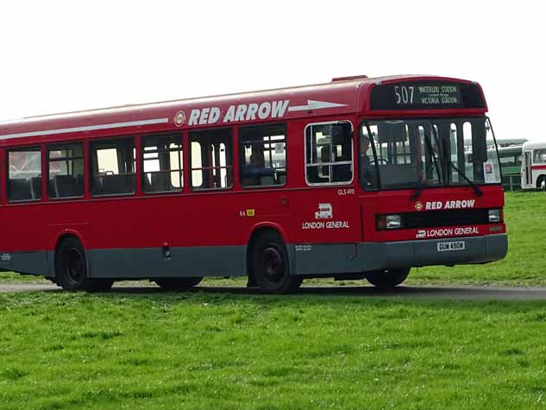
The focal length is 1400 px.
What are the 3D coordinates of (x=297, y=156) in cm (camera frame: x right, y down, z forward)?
(38, -77, 2229)

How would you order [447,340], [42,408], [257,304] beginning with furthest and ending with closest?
[257,304]
[447,340]
[42,408]

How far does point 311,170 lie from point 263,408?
1111 cm

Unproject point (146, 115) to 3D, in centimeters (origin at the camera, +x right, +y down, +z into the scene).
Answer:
(-224, -159, 2497)

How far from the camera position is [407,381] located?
12.2 metres

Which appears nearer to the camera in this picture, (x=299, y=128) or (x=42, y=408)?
(x=42, y=408)

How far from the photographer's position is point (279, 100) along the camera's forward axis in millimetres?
22645

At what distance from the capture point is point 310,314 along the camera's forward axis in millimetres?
18136

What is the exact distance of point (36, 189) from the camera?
27.2m

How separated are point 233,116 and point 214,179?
45.8 inches

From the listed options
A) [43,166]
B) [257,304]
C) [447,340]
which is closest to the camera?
[447,340]

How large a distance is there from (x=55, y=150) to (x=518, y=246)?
13213mm

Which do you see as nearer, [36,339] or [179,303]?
[36,339]

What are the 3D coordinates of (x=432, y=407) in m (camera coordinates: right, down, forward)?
(1.22, 1.56, 10.72)

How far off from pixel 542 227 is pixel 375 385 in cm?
3040

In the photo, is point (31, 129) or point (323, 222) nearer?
point (323, 222)

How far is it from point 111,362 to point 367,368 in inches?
111

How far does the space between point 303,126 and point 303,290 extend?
332cm

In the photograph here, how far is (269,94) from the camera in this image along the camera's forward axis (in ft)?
75.2

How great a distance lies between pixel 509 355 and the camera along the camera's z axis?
13.3 meters

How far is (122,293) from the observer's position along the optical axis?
2595 centimetres

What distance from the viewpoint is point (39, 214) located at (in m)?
27.1

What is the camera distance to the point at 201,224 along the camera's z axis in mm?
23912
